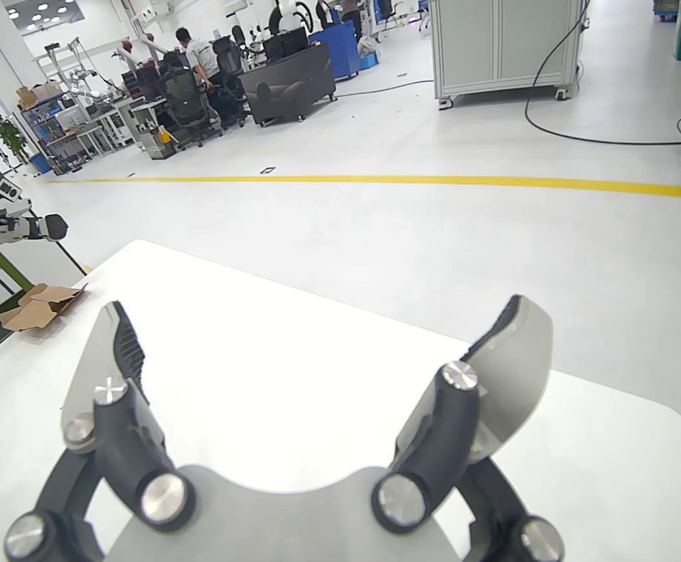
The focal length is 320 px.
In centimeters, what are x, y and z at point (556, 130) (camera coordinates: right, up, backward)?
(136.8, 95.3, -202.5)

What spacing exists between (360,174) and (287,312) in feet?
6.048

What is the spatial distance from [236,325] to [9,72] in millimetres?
4625

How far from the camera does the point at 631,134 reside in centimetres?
179.2

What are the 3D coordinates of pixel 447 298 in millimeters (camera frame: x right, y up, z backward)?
(402, -60, -1216)

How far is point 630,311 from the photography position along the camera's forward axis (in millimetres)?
1011

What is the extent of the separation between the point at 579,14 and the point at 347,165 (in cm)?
182.3

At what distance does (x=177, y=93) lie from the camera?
232.9 cm

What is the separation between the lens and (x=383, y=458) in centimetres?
28.8

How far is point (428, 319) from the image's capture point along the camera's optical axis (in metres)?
1.163

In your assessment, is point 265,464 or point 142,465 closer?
point 142,465

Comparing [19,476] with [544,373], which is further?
[19,476]

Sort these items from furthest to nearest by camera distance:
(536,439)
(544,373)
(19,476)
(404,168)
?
(404,168) > (19,476) > (536,439) > (544,373)

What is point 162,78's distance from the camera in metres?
2.239

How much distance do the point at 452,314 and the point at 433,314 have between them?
0.212 ft

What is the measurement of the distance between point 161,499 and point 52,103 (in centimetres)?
416.6

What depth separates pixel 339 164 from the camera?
7.592 ft

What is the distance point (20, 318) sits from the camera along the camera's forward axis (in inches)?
20.99

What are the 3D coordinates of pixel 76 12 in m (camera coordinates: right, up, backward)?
(-3.432, 3.539, -3.359)

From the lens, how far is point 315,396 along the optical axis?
34.7 cm

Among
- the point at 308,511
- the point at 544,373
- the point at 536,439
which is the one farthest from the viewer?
the point at 536,439

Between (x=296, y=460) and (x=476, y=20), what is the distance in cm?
299.6
